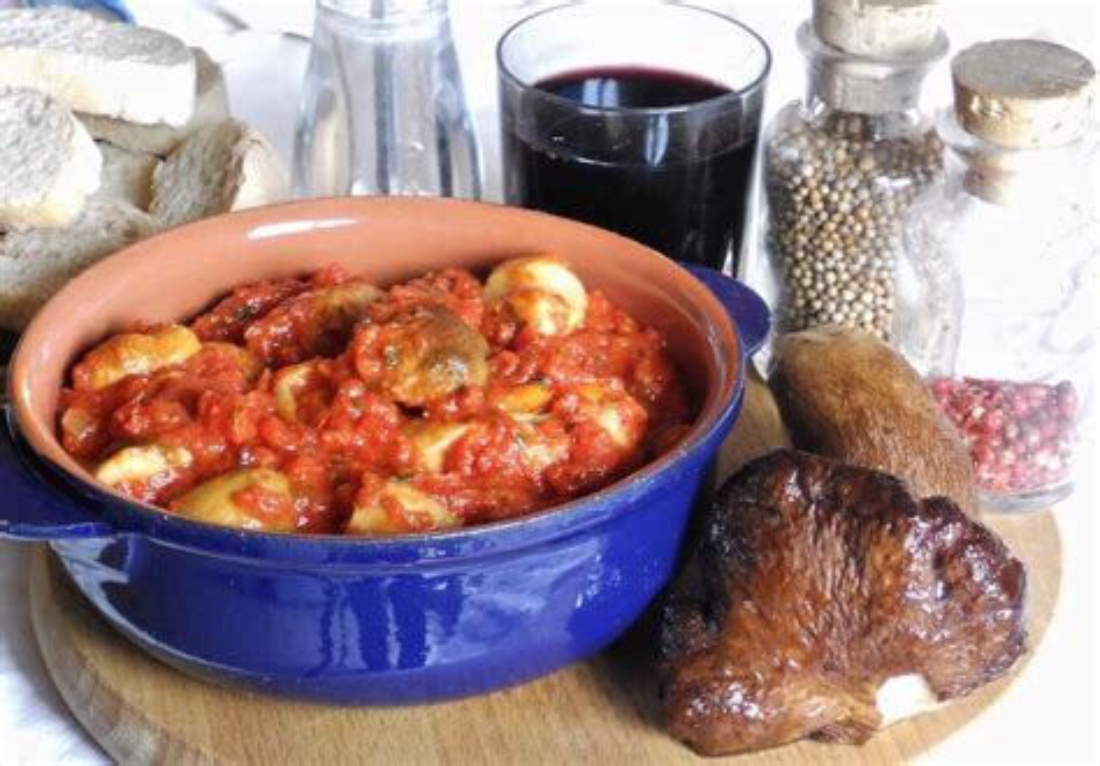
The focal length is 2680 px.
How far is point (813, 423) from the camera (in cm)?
67.8
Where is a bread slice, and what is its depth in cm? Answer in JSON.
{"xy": [168, 133], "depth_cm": 81.7}
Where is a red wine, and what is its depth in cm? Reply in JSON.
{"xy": [637, 159], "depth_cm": 72.8}
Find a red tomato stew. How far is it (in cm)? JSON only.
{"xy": [377, 400], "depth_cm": 63.2}
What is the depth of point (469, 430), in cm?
62.4
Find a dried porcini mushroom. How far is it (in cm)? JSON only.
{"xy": [829, 609], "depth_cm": 61.4}
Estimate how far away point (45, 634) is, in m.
0.655
